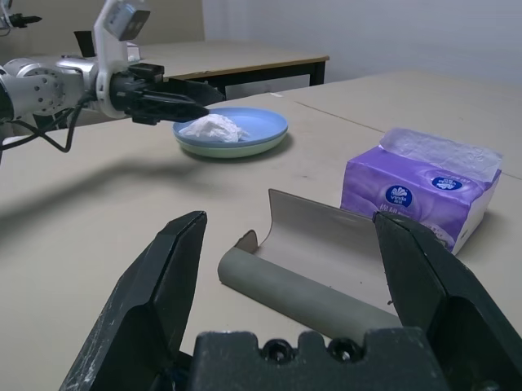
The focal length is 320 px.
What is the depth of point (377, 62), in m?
1.512
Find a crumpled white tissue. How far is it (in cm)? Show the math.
Position in the image: (214, 125)
Opposite edges: (187, 126), (242, 129)
Size in pixels = √((242 - 187)² + (129 - 126)²) = 55 px
True size ≈ 8.7 cm
Distance = focal length · true size / size in pixels = 320 · 8.7 / 55 = 50.6 cm
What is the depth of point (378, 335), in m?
0.062
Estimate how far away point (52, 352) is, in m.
0.216
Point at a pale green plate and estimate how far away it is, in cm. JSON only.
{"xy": [245, 148], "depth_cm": 47.0}
